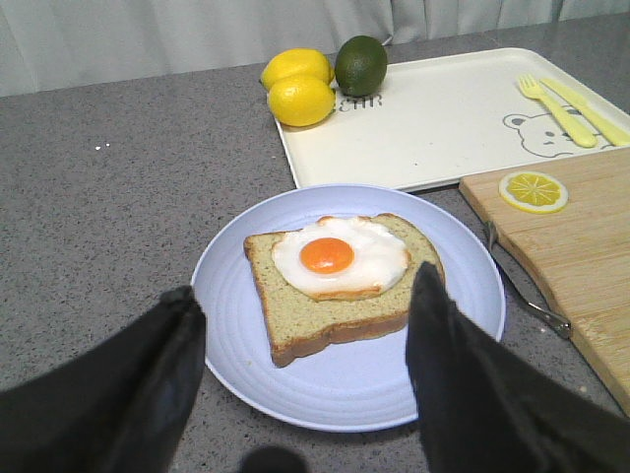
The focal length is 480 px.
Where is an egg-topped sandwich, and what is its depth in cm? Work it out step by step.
Position in the image: (333, 280)
Edge pixels: (262, 302), (438, 256)
Size in pixels = sqrt((438 - 262)^2 + (302 - 256)^2) = 182 px
Physical size: about 13.8 cm
Distance = focal length * physical size / size in pixels = 480 * 13.8 / 182 = 36.4 cm
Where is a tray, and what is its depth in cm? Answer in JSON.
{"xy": [447, 118], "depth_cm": 57.1}
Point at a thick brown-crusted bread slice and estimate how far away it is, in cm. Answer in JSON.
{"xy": [302, 324], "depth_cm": 32.8}
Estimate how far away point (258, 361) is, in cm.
32.9
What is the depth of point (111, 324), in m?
0.368
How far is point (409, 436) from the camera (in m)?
0.294
